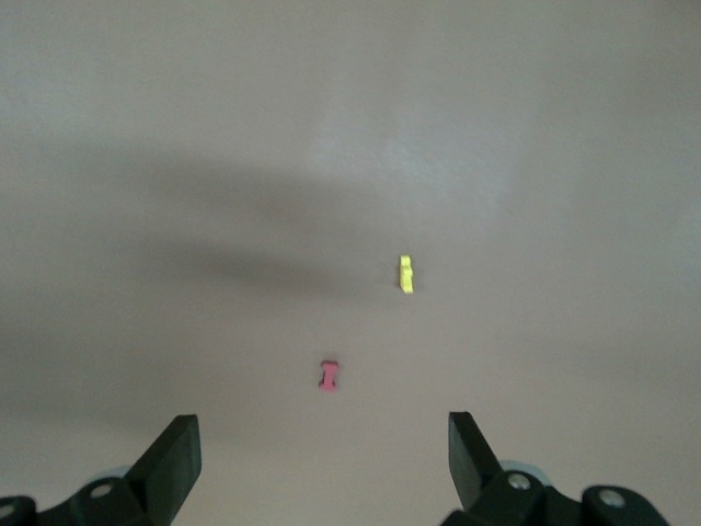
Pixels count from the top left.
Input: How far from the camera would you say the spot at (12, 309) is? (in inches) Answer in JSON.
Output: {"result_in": 16.5}
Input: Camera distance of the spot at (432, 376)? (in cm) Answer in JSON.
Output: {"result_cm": 45.3}
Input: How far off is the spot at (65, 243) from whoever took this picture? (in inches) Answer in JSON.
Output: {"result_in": 16.1}
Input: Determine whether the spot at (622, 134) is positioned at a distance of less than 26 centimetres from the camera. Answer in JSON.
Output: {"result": false}
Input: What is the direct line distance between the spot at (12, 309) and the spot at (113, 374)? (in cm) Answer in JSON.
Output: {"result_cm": 11.6}
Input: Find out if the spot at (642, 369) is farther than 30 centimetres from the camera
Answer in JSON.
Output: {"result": true}
